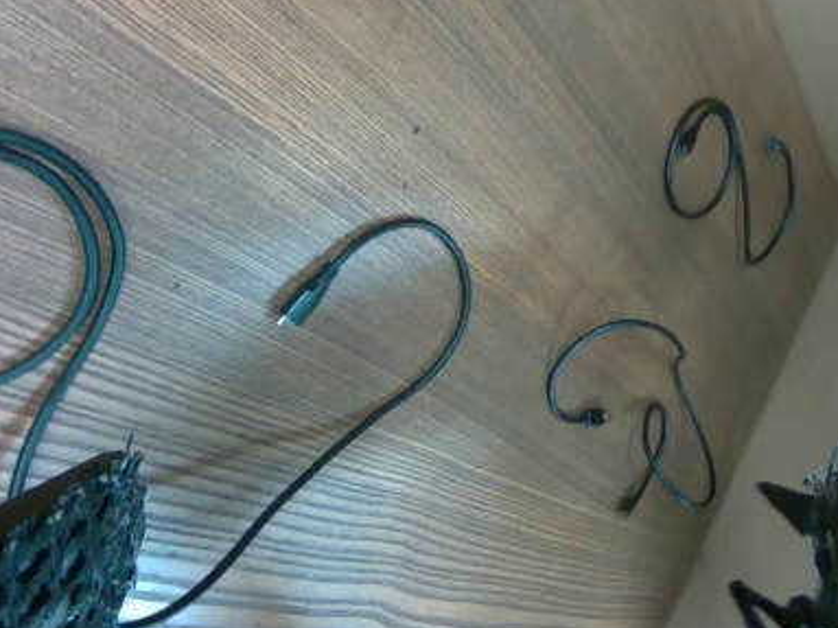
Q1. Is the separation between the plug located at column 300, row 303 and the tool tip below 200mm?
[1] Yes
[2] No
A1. 2

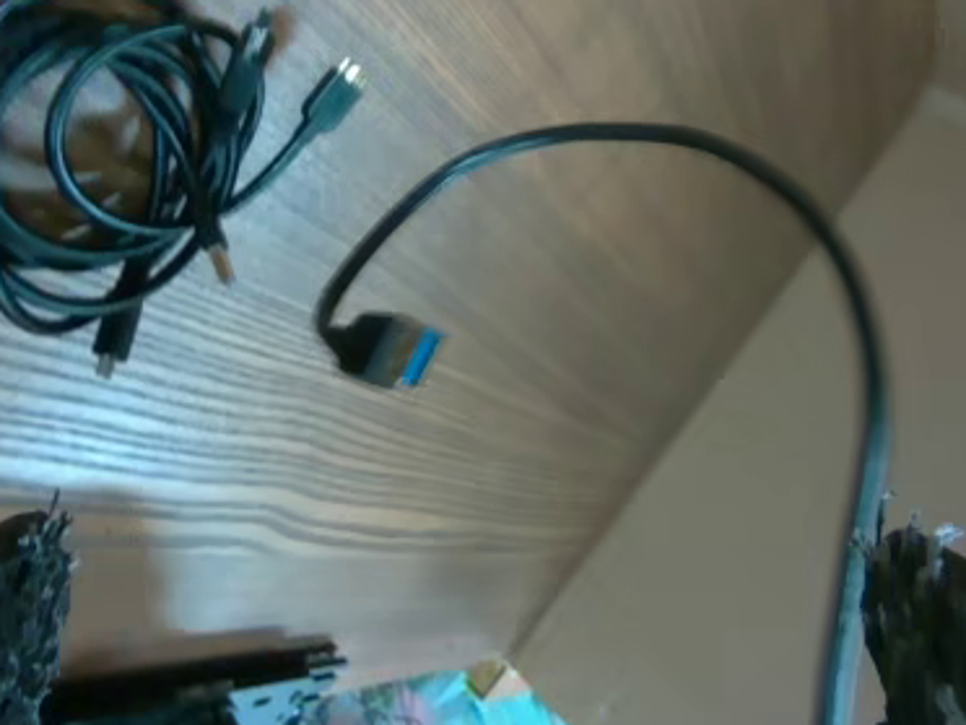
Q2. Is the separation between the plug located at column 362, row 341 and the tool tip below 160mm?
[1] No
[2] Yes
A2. 1

